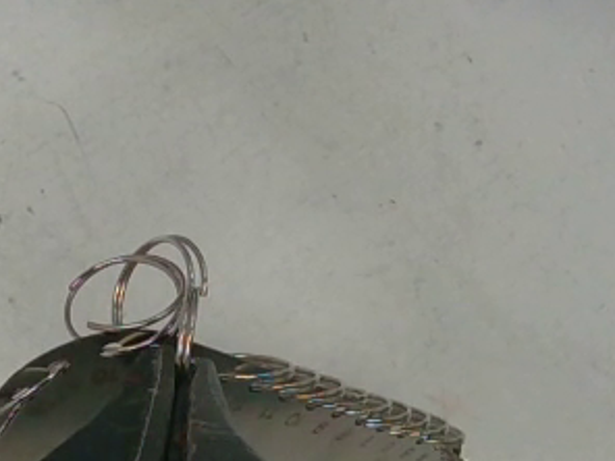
Seen from the camera, the surface at (x=237, y=283) lies at a depth of 29.0 cm.
The distance from the camera to the surface at (x=107, y=304) is 27.2 cm.
Relative to the camera, the surface at (x=476, y=275) sits at a depth of 32.1 cm.
The surface at (x=223, y=219) sits 29.7 cm from the camera.
The surface at (x=335, y=223) sits 31.1 cm from the camera.
The distance between the lens and the surface at (x=260, y=268) is 29.4 cm.
